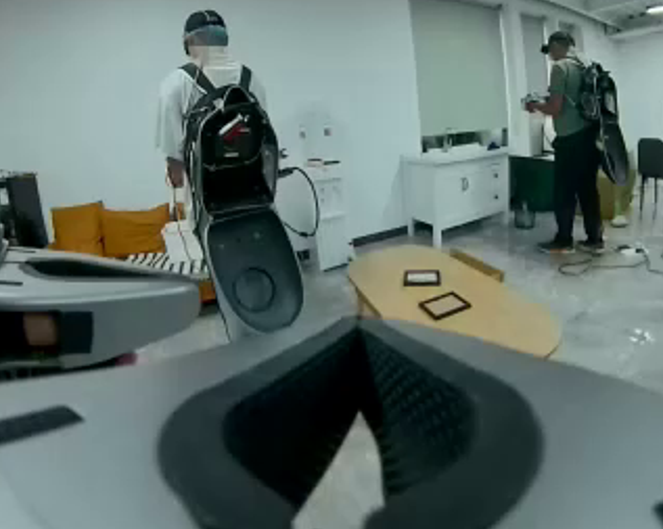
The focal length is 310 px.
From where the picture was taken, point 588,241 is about 210.4 centimeters away.
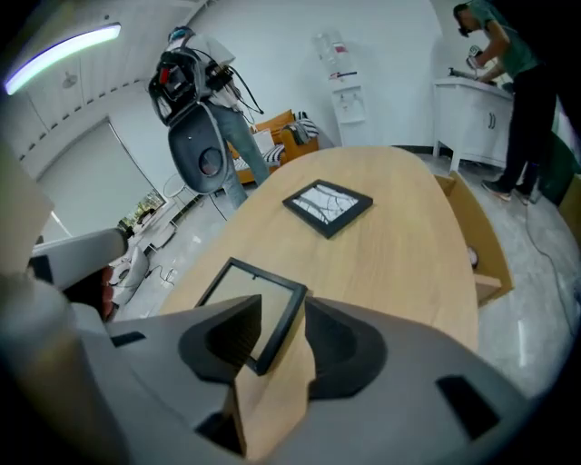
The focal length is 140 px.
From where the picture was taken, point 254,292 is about 18.7 centimeters away.
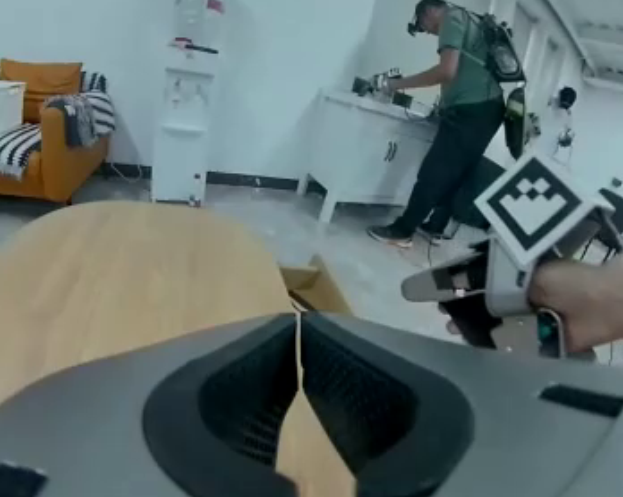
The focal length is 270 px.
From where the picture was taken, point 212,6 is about 88.0 centimeters away.
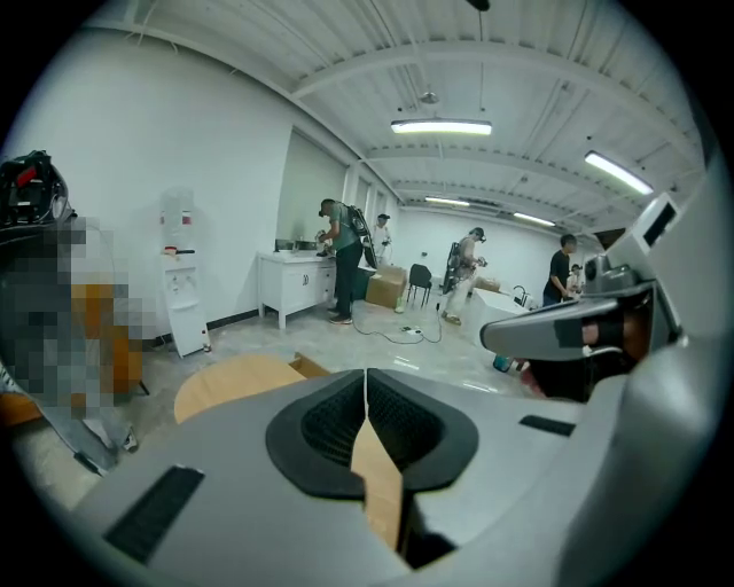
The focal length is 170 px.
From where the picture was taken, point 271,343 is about 148.8 centimeters away.
